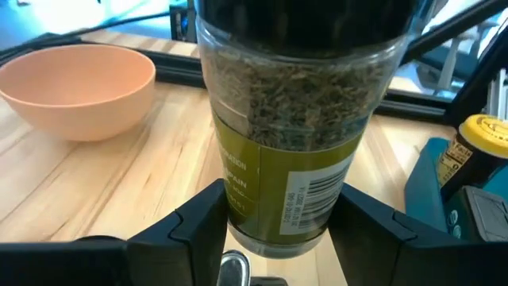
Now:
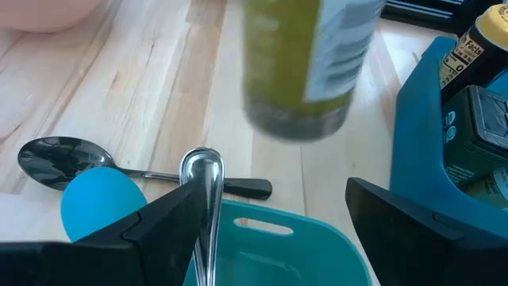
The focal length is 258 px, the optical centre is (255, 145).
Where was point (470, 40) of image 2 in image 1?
[458, 143]
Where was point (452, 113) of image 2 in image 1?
[455, 212]
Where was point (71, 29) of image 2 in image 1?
[116, 137]
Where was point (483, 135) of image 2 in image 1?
[485, 237]
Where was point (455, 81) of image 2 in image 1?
[453, 179]
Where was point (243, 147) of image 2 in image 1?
hidden
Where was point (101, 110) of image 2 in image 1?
[134, 208]
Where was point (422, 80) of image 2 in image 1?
[423, 177]
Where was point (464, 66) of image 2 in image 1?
[459, 165]
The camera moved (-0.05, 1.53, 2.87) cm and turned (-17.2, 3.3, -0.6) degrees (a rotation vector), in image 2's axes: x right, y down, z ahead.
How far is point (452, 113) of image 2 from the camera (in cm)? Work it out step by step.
In image 1: (455, 212)
Lens distortion: small
Corrected for the turn = (455, 212) rotated by (17.2, -3.3, 0.6) degrees = (426, 134)
Disparity in x = 426 - 452 = -26 px
Pixels from centre = 426 - 255 = 171 px
Depth = (focal length × move right - pixels from centre × move ahead) / disparity = (258 × (-0.05) - 171 × 2.87) / (-26) = (-12.9 - 490.77) / (-26) = -503.67 / (-26) = 19.4 cm
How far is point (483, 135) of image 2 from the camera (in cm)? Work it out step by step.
In image 1: (485, 237)
Lens distortion: small
Corrected for the turn = (485, 237) rotated by (17.2, -3.3, 0.6) degrees = (447, 156)
Disparity in x = 447 - 483 = -36 px
Pixels from centre = 447 - 255 = 192 px
Depth = (focal length × move right - pixels from centre × move ahead) / disparity = (258 × (-0.05) - 192 × 2.87) / (-36) = (-12.9 - 551.04) / (-36) = -563.94 / (-36) = 15.7 cm
